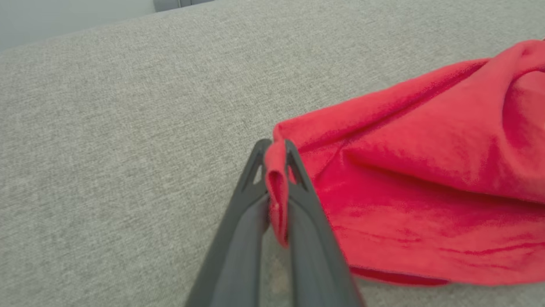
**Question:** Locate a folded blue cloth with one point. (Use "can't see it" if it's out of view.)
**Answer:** can't see it

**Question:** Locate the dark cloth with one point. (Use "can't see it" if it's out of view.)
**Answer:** can't see it

**Question:** Give a pixel on the cloth, and its distance along the optical axis in cm. (Use "can't see it" if it's out of view.)
**Answer:** x=416, y=178, 13cm

